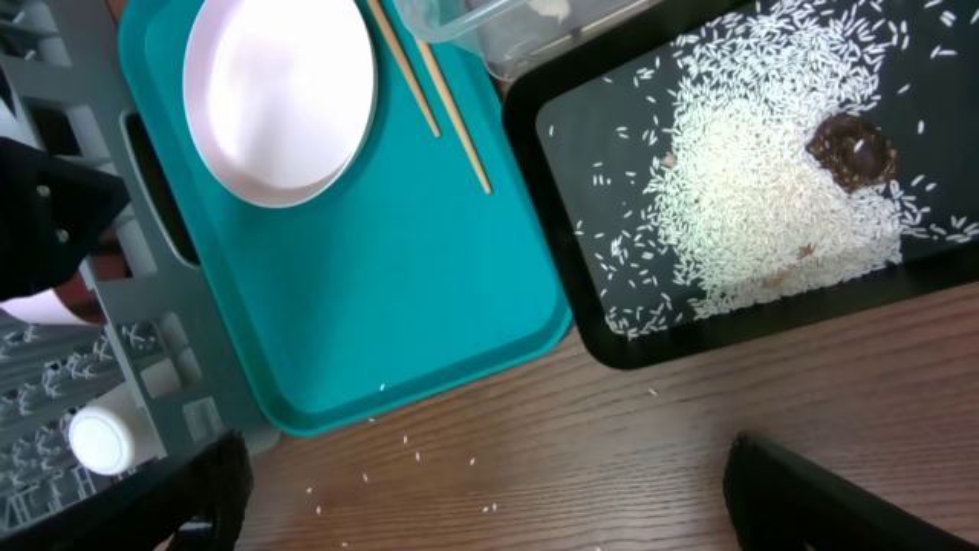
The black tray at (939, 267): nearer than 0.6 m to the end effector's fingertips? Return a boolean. True
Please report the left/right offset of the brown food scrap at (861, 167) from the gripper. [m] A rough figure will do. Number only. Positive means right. 0.20
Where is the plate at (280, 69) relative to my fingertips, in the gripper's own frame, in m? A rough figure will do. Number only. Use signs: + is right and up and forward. [-0.17, 0.06, 0.35]
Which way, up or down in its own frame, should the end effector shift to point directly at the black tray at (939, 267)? down
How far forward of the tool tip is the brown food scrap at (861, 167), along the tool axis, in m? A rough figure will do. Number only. 0.19
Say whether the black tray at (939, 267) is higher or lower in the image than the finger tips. Higher
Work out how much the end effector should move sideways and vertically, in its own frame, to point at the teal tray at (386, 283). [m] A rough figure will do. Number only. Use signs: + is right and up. [-0.08, -0.10]
